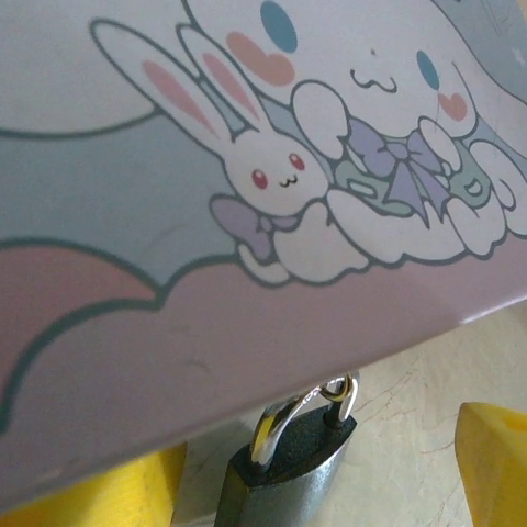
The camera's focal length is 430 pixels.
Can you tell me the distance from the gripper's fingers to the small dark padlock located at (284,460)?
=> The small dark padlock located at (284,460) is 1.2 centimeters away.
